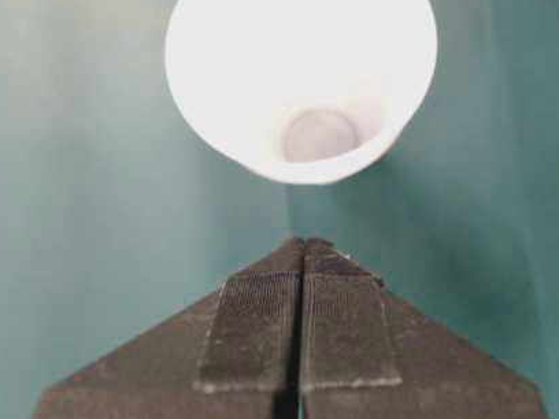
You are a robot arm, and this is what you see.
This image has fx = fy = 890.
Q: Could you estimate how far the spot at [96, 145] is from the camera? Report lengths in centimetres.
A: The camera is 33.6 centimeters from the spot at [96, 145].
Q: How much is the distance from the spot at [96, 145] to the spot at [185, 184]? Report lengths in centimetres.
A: Estimated: 3.7 centimeters.
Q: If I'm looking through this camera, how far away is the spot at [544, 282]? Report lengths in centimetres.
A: Roughly 30.4 centimeters from the viewpoint.
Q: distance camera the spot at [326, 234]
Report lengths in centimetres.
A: The spot at [326, 234] sits about 31.7 centimeters away.
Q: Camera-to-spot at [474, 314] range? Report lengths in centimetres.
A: It's roughly 30.3 centimeters from the lens.
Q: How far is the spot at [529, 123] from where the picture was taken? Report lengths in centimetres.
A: I'd say 32.2 centimeters.
